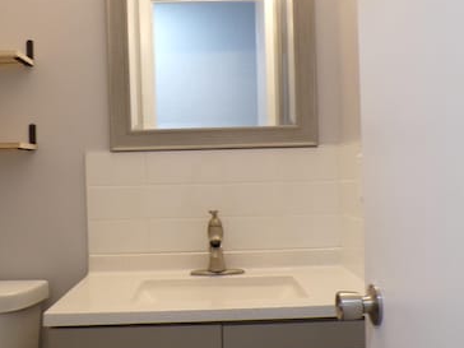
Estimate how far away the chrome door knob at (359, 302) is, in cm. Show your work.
Opposite edges: (334, 305), (383, 305)
Physical size ≈ 6.5 cm
Apparent size = 383 - 334 = 49 px
Focal length ≈ 600 px
Distance from the camera = focal length * physical size / apparent size = 600 * 6.5 / 49 = 79.6 cm
